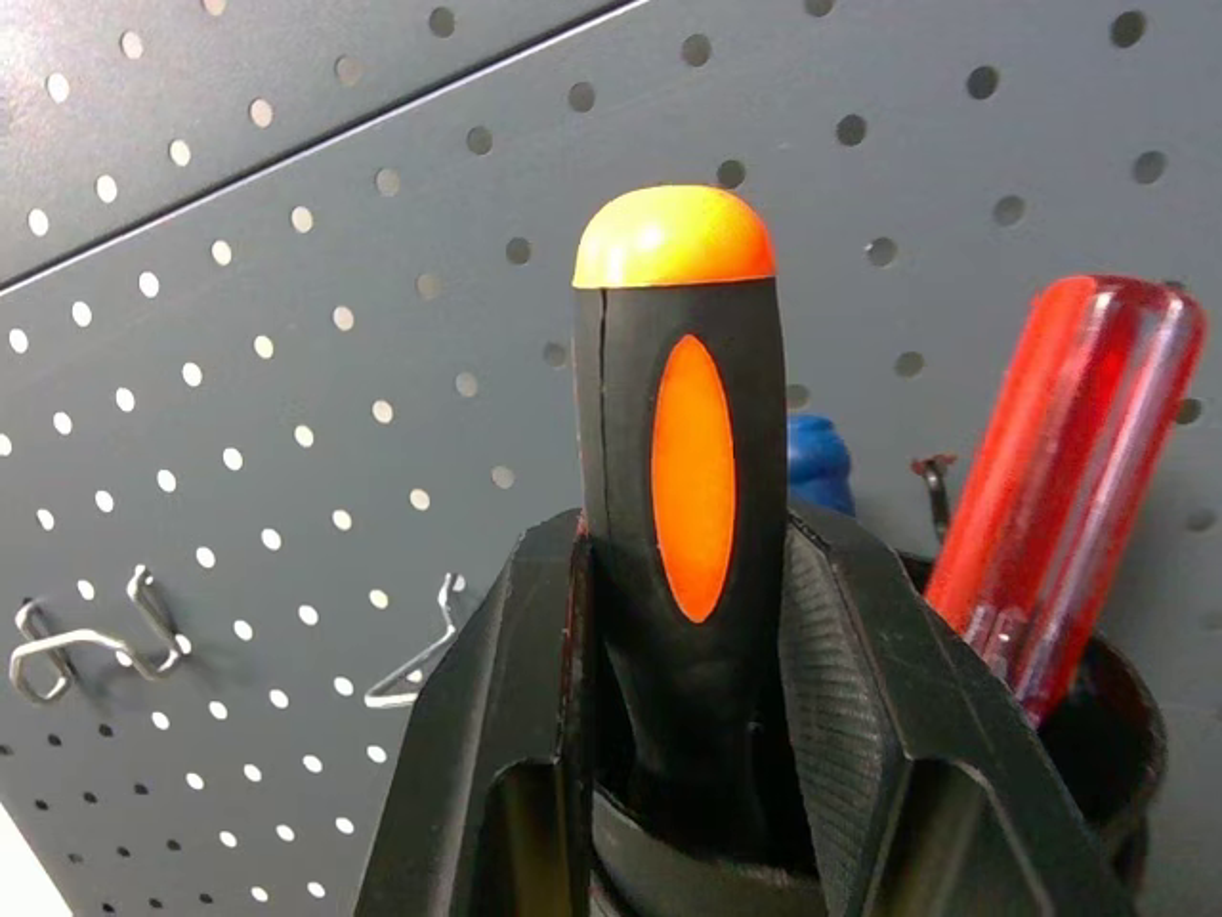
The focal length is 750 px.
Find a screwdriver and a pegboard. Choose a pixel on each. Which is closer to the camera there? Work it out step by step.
Screwdriver: pixel (676, 339), depth: about 8.1 cm
Pegboard: pixel (291, 396), depth: about 19.9 cm
Depths: 8.1 < 19.9
Answer: screwdriver
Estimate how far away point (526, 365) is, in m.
0.187
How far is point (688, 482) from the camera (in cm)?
8.4
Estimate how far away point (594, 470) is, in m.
0.089
